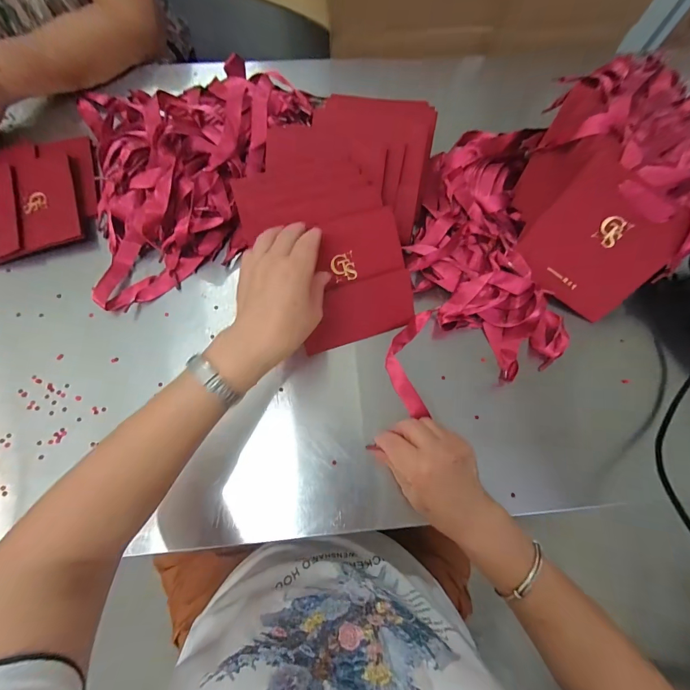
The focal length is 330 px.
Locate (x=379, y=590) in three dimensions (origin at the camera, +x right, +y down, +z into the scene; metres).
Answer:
(0.031, 0.226, 0.305)

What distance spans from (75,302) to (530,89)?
94.0cm

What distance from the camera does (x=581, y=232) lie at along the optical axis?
1.273ft

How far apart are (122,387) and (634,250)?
0.61m

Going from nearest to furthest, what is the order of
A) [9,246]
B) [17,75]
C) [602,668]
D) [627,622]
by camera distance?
1. [602,668]
2. [9,246]
3. [17,75]
4. [627,622]

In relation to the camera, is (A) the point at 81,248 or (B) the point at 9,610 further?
(A) the point at 81,248

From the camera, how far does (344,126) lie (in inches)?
15.47

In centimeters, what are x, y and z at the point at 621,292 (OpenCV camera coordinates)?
(33.3, -6.4, 39.9)

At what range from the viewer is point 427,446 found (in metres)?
0.32

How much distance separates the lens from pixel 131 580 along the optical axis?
44.1cm

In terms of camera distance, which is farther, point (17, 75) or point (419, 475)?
point (17, 75)

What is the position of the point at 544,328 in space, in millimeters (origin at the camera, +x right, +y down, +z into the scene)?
(252, -20, 419)

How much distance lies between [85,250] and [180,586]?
0.47 meters

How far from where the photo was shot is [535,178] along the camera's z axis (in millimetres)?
419

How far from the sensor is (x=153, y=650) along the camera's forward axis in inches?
17.31

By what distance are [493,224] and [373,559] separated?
0.43 meters

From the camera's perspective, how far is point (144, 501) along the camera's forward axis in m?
0.24

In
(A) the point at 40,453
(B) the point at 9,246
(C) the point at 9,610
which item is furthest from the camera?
(B) the point at 9,246

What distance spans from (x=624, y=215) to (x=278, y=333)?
396 mm

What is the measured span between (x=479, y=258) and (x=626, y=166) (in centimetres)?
16.5

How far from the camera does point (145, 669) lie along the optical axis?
0.43 meters

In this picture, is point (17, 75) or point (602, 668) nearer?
point (602, 668)

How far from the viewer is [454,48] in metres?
0.68
